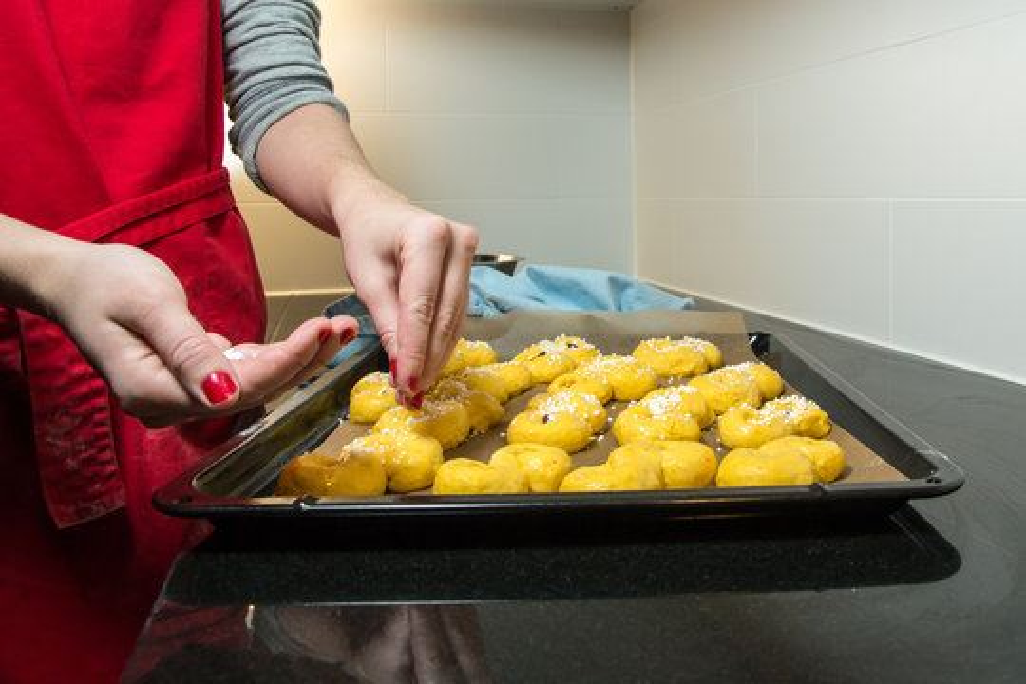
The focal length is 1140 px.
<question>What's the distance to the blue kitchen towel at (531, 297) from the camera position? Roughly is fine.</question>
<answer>119 centimetres.</answer>
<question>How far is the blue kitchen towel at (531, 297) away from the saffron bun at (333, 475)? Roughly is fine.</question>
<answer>55 centimetres.</answer>
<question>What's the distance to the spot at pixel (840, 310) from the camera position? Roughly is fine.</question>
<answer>106 centimetres.</answer>
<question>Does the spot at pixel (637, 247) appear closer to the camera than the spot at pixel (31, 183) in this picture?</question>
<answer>No.</answer>
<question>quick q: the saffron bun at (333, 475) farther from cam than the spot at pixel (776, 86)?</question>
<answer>No.</answer>
